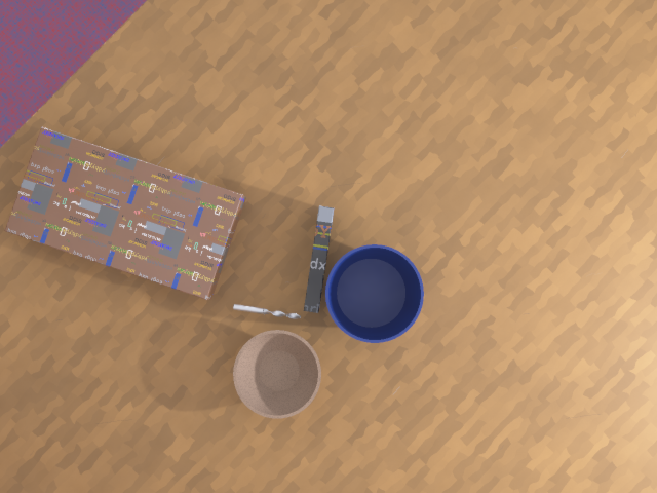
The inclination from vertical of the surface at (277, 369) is 90°.
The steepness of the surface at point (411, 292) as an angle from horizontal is 79°.
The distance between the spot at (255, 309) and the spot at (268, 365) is 56 millimetres.
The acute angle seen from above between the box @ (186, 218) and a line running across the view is 19°.
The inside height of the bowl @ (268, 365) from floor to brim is 30 millimetres.
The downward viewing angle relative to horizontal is 87°.
